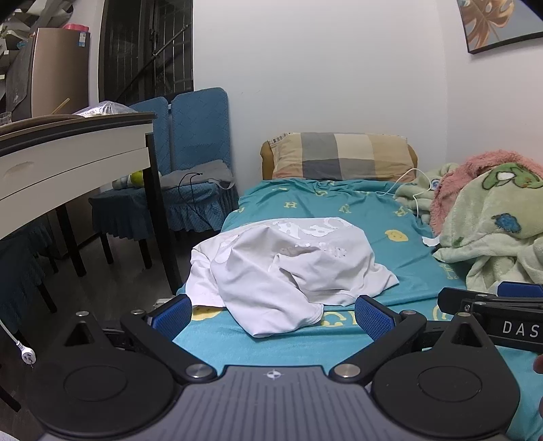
Looking at this photo, what's the depth of the bed near 390,217? ~0.738 m
distance camera the checked pillow near 339,156 ~1.117 m
What's the depth of the white T-shirt near 288,265 in this frame? ~0.404 m
